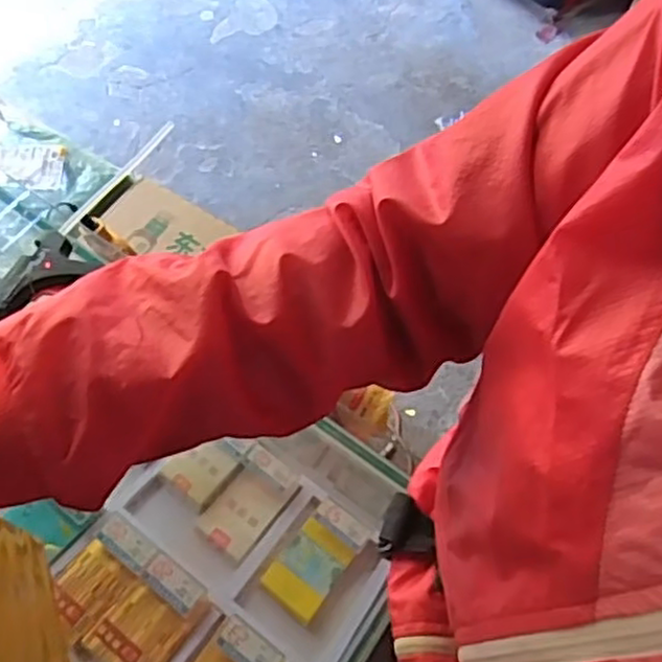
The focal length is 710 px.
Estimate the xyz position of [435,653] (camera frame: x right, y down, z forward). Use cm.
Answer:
(5.5, 17.4, 42.7)

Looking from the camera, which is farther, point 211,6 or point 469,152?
point 211,6

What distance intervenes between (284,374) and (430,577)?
0.196 m

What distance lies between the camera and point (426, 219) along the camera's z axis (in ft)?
0.989

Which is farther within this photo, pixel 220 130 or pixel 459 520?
pixel 220 130

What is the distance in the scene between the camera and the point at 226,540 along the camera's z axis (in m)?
0.699

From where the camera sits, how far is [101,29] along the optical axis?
1.745 metres

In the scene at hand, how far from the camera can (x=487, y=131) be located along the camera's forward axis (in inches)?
11.65

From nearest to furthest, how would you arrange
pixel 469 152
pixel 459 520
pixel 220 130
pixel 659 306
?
pixel 659 306 < pixel 469 152 < pixel 459 520 < pixel 220 130

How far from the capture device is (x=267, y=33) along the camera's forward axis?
1.774m

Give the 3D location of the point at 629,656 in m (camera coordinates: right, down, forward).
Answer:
(0.092, 0.099, 0.246)

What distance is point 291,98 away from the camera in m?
1.711

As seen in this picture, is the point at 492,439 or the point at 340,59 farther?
the point at 340,59

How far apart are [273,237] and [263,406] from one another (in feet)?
0.256

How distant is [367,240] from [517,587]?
0.152 meters

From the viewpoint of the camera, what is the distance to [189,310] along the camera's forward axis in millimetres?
289

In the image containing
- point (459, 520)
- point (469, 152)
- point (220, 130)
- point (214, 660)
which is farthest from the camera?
point (220, 130)

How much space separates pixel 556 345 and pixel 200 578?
0.524 metres

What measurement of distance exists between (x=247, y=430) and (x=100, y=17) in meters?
1.779

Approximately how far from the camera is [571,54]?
0.295m

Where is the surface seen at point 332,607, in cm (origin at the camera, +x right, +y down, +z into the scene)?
(-0.3, 24.6, 69.0)

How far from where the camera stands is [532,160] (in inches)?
11.03

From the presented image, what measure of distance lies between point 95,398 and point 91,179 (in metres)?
0.724
